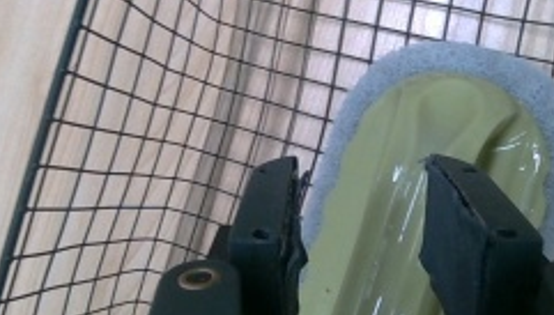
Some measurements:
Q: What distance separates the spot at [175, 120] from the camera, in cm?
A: roughly 21.3 cm
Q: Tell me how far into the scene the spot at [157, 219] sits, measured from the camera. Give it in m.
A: roughly 0.213 m
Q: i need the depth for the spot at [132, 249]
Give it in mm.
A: roughly 215 mm
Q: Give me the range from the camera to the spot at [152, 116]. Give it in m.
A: roughly 0.215 m
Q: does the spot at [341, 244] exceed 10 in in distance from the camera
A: nope
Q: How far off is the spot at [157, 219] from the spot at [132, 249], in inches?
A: roughly 0.7 in
